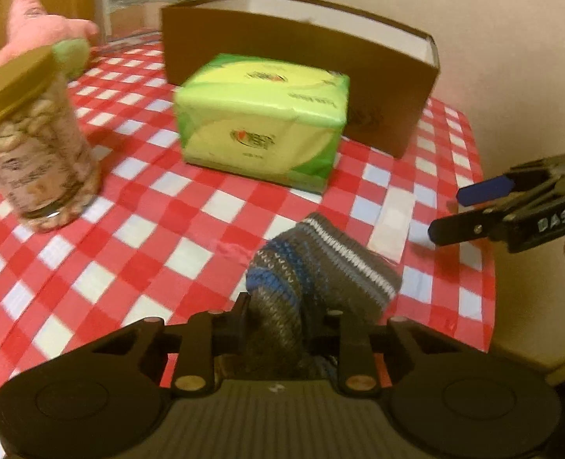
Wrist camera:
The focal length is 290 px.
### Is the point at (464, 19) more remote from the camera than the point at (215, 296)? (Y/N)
Y.

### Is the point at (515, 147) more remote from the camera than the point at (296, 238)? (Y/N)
Y.

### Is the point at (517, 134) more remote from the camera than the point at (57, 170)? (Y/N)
Y.

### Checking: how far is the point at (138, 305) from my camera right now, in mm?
174mm.

